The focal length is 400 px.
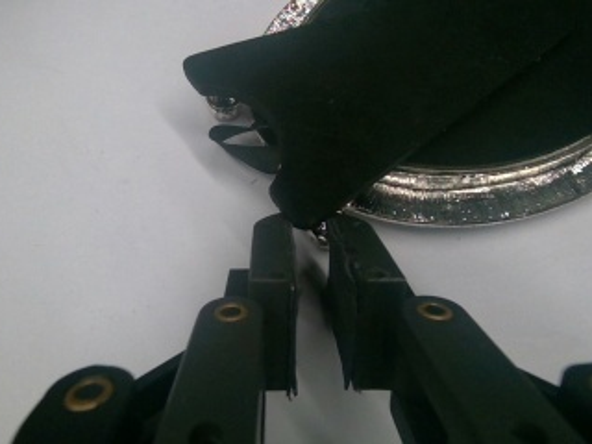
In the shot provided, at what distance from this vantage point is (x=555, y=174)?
0.400 feet

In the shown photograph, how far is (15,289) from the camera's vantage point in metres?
0.108

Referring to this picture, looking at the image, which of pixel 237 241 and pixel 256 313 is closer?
pixel 256 313

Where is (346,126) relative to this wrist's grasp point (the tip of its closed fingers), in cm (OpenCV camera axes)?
(1.1, -3.3, 0.2)

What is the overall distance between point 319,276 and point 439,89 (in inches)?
2.63

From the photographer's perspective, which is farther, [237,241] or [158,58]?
[158,58]

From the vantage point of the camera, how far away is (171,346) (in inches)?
4.08

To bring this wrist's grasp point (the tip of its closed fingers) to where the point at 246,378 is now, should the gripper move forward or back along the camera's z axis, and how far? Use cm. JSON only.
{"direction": "back", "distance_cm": 5.9}

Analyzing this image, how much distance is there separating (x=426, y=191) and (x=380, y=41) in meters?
0.050

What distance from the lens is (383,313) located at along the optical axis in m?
0.073

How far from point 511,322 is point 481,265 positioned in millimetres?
17

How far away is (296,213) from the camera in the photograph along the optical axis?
3.57 inches

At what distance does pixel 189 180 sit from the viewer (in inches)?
4.97

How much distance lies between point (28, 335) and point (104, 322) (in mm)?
20

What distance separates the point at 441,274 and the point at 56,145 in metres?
0.128

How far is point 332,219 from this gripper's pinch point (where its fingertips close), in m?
0.020

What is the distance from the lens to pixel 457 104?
121mm

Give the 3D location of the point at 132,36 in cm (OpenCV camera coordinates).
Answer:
(-6.4, -7.3, 15.4)

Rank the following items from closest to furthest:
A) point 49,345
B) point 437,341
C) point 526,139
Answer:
point 437,341, point 49,345, point 526,139

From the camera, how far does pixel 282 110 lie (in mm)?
115

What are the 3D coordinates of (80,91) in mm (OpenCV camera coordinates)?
(-78, -47, 140)

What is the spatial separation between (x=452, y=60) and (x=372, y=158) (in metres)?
0.047

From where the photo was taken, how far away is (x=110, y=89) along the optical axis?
5.56 inches

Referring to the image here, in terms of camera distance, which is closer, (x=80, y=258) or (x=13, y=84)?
(x=80, y=258)

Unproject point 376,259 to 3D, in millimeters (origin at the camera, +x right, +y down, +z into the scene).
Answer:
(15, 7, 79)

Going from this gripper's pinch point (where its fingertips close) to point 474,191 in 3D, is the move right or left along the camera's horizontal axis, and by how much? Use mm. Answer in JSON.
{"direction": "right", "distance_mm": 49}

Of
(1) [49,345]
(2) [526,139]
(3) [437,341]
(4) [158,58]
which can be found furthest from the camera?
(4) [158,58]
